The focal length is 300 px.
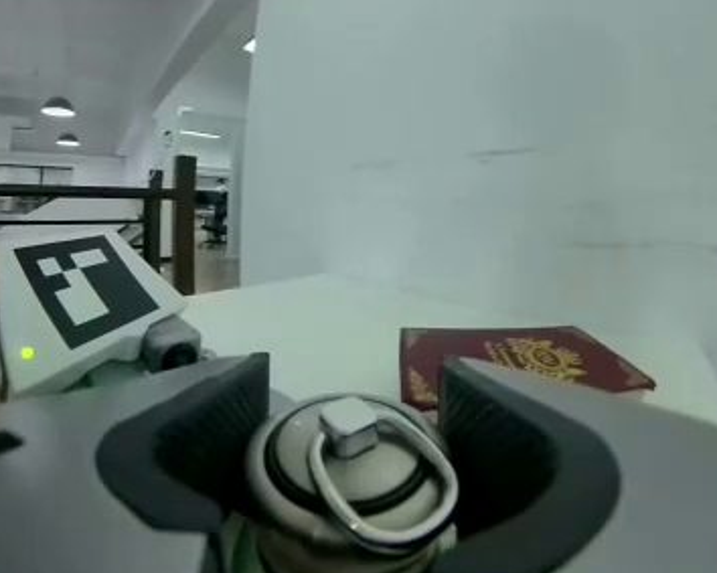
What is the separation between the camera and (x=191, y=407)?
7.7 cm

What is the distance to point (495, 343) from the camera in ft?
1.087

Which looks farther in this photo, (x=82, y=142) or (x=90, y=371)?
(x=82, y=142)

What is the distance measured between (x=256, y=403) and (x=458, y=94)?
2.045 ft

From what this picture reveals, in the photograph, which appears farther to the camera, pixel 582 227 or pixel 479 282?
pixel 479 282

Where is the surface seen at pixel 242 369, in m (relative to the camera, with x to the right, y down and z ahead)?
(-0.040, 0.030, 0.105)

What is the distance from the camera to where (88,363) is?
0.097 metres

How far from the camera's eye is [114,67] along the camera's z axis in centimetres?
303.5

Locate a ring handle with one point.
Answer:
(341, 486)

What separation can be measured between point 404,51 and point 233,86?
4.784 meters

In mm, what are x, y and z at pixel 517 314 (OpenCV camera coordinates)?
(283, 60, 527)

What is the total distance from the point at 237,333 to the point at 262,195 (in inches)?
29.58

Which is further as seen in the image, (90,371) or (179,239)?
(179,239)

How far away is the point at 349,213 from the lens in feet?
2.526

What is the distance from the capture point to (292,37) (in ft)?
2.712

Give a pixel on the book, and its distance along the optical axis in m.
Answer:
(525, 357), 0.295 m

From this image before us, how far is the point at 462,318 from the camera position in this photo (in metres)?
0.534

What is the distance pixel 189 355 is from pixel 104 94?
238.82 inches

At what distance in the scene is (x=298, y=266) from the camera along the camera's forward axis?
37.81 inches
